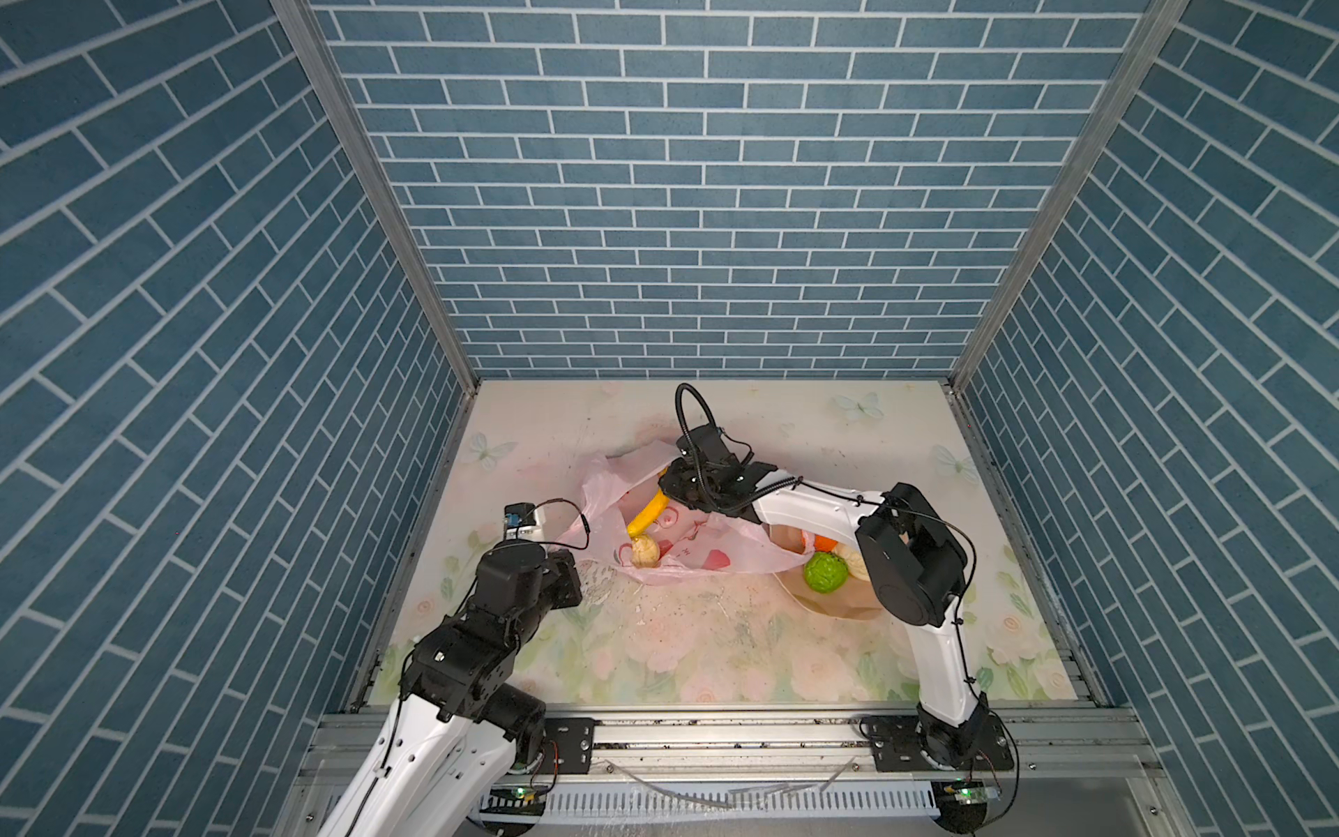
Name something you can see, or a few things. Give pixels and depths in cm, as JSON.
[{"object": "green fake fruit", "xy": [826, 572], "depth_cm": 86.1}, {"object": "white slotted cable duct", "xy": [772, 801], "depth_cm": 71.4}, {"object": "aluminium base rail", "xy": [836, 748], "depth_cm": 76.5}]
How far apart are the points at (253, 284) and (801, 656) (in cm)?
94.1
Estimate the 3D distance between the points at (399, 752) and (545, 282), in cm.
84.5
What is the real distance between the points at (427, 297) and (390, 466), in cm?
35.6
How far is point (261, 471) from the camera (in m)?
0.66
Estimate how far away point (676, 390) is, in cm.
76.4
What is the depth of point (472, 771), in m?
0.59
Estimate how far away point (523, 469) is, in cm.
107.8
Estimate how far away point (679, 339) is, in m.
1.18
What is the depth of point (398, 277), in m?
1.00
